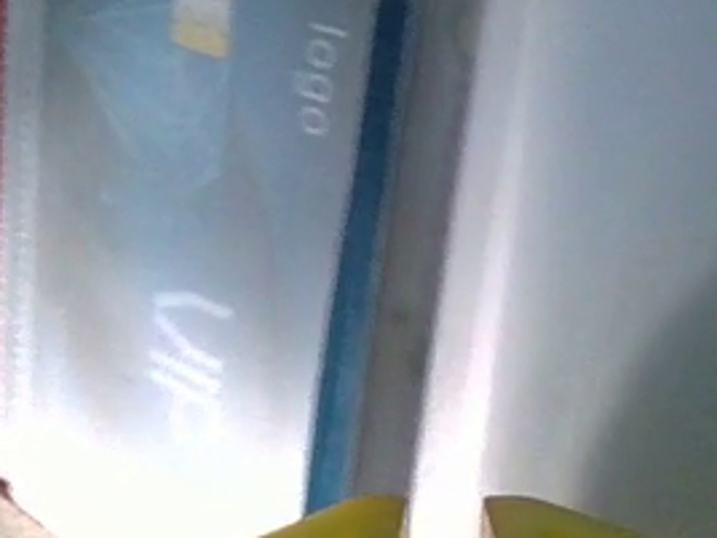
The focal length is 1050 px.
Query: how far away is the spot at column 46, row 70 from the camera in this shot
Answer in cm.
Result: 13.1
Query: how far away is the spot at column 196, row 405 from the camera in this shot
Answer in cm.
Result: 12.8
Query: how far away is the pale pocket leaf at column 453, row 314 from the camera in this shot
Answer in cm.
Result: 10.3
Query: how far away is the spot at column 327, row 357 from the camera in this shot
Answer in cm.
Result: 11.3
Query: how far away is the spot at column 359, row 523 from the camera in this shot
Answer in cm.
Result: 8.6
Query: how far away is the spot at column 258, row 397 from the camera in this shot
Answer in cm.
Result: 12.1
